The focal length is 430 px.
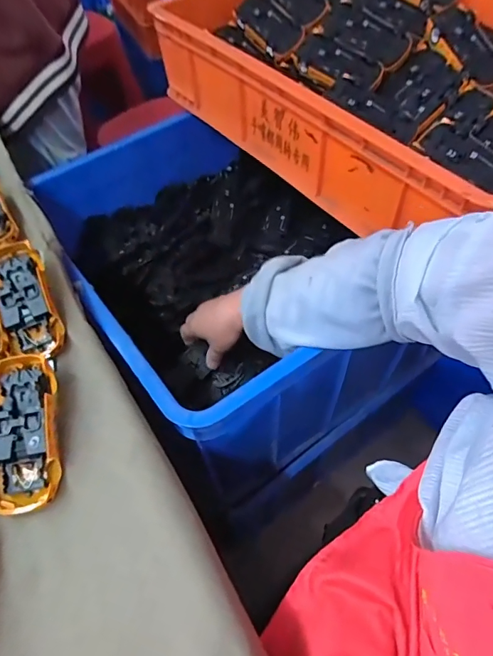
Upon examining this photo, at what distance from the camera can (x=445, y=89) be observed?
541 mm

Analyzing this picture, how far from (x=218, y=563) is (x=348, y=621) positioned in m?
0.124

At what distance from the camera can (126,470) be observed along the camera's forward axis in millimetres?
344

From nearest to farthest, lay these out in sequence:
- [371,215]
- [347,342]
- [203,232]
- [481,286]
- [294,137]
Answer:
[481,286] < [347,342] < [371,215] < [294,137] < [203,232]

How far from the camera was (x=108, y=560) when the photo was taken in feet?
0.972

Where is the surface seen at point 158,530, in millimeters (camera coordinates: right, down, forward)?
(-66, 153, 308)

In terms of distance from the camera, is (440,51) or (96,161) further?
(96,161)

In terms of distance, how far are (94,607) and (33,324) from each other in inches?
10.43

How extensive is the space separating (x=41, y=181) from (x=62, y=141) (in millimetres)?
253

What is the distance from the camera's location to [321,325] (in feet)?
1.390

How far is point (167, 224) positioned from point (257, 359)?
303 mm

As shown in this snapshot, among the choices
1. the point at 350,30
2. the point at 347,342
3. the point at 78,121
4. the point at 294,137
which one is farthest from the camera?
the point at 78,121

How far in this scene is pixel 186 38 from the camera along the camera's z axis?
0.616 metres

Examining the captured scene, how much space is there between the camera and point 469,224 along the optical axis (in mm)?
309

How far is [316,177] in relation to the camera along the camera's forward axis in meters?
0.554

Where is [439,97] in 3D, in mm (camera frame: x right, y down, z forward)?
(231, -274, 546)

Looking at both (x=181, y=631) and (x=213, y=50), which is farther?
(x=213, y=50)

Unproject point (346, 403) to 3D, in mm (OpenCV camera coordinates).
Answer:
(172, 132, 727)

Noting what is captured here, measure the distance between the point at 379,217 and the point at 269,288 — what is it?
0.147m

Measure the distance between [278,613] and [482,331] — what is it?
296mm

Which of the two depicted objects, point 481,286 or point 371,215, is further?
point 371,215

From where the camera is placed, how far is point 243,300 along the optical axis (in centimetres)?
49.4

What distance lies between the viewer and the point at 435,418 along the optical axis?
1.022 m
